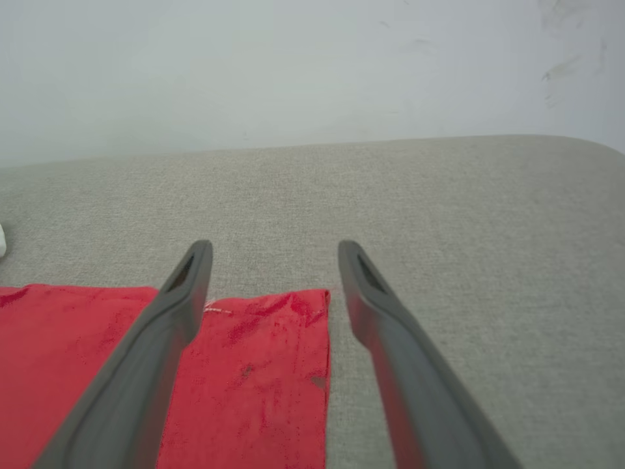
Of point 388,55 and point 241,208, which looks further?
point 388,55

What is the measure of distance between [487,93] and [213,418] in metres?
0.56

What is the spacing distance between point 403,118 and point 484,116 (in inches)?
4.88

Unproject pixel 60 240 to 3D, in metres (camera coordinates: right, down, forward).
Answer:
(-0.224, 0.005, 0.254)

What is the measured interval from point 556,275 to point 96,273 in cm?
32.7

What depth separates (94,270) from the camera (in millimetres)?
227

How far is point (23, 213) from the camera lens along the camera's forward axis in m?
0.29

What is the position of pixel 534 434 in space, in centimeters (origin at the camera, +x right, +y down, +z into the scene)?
(10.4, 9.4, 15.8)

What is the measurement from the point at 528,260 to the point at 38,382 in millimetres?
325

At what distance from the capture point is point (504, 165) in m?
0.33

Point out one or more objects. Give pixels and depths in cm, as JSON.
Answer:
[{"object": "pale wall", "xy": [247, 78], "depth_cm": 47.7}]

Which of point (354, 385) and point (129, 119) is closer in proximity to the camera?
point (354, 385)

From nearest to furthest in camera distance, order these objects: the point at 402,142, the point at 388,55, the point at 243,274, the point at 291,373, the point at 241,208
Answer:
the point at 291,373 → the point at 243,274 → the point at 241,208 → the point at 402,142 → the point at 388,55

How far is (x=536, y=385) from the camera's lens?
174mm

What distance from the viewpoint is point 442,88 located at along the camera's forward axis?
1.637 ft

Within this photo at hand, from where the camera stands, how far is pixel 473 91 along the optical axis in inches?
19.77

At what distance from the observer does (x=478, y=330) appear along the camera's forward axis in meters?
0.20

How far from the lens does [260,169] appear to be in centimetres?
34.1
